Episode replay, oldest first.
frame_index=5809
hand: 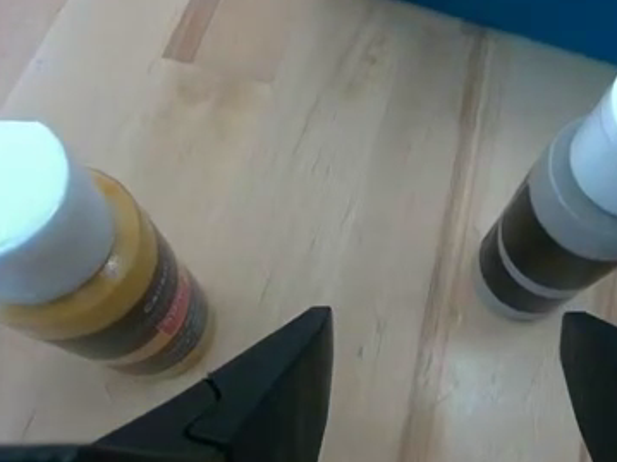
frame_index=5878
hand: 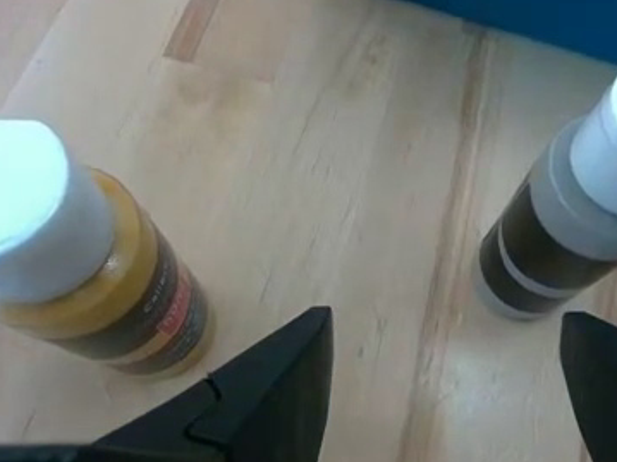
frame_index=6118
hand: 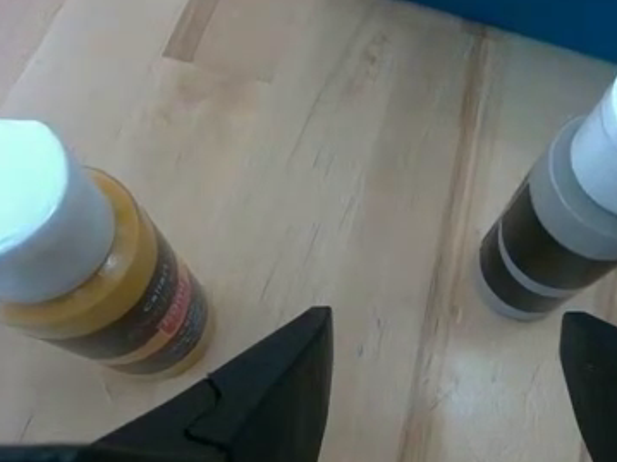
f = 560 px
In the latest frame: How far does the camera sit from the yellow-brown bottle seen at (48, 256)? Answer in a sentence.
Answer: The distance from the camera to the yellow-brown bottle seen at (48, 256) is 10 cm.
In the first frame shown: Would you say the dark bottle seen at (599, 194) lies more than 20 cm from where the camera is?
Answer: no
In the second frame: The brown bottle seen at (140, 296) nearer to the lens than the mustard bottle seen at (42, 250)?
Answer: no
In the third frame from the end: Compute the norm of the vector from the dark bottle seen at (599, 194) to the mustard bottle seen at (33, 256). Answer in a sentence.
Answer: The direct distance between the dark bottle seen at (599, 194) and the mustard bottle seen at (33, 256) works out to 10 cm.
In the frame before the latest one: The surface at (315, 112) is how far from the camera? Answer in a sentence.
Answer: The distance from the camera to the surface at (315, 112) comes out to 21 cm.
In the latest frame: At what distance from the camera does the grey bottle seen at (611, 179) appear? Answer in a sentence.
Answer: The photo places the grey bottle seen at (611, 179) at a depth of 10 cm.
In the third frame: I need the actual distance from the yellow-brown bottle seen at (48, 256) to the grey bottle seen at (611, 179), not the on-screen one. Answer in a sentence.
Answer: distance from the yellow-brown bottle seen at (48, 256) to the grey bottle seen at (611, 179) is roughly 10 cm
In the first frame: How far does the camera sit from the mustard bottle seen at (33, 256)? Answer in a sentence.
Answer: The mustard bottle seen at (33, 256) has a depth from the camera of 9 cm.
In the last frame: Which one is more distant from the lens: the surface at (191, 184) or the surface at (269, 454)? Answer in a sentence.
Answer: Of the surface at (191, 184) and the surface at (269, 454), the one farther from the camera is the surface at (191, 184).
